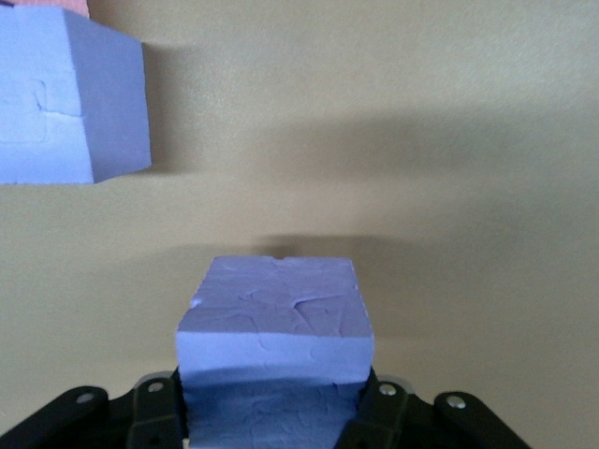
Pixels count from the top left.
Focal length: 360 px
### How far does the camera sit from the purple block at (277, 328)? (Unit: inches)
4.4 inches

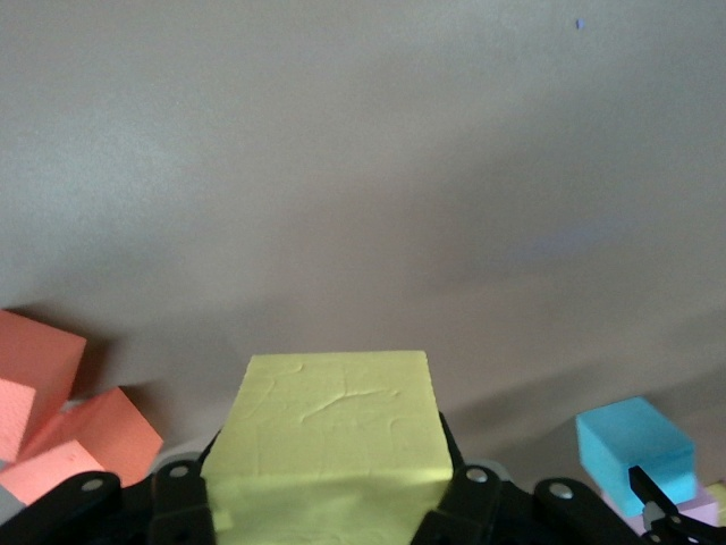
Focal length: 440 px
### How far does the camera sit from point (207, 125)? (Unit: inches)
10.9 inches

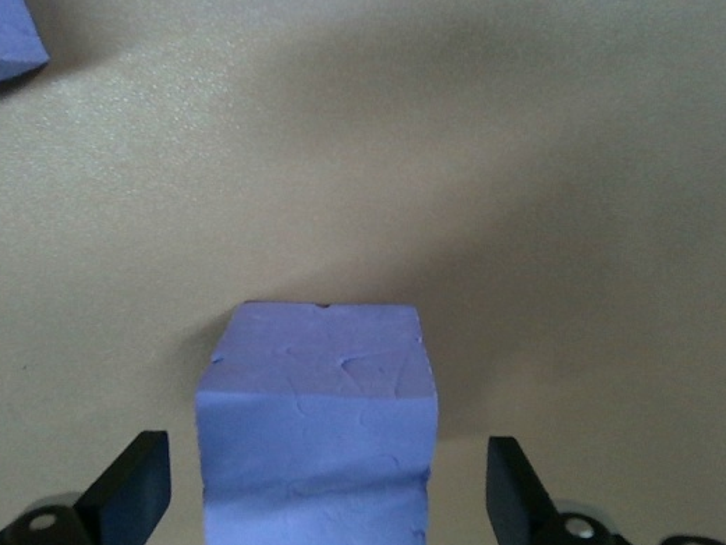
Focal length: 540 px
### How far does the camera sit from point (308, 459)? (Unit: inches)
5.4 inches

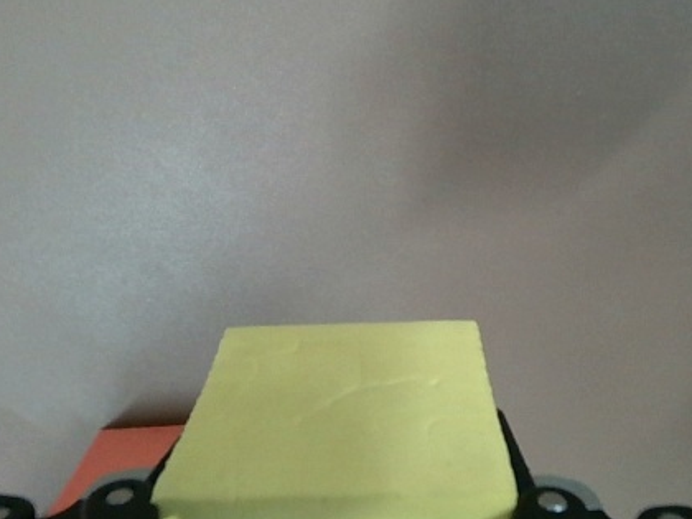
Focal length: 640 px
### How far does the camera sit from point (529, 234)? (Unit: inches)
11.8 inches

